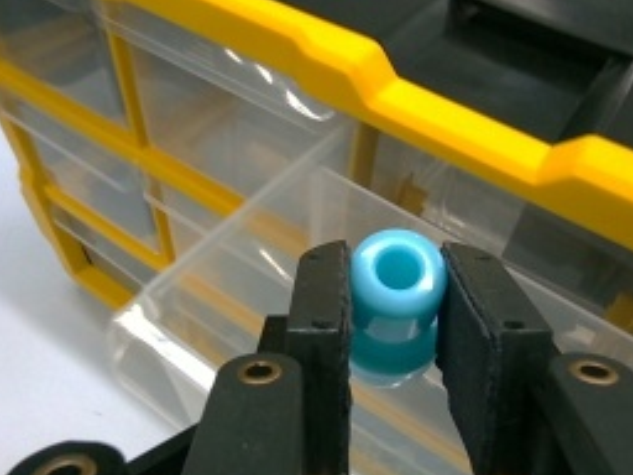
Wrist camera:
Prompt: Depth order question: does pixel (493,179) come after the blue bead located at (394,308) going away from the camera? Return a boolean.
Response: true

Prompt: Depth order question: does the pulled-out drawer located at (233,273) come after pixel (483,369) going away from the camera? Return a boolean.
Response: true

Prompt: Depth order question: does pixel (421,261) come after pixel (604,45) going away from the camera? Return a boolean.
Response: false

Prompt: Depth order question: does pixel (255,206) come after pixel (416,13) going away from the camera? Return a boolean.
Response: false

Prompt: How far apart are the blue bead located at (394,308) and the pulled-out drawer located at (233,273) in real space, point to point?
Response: around 7.1 cm

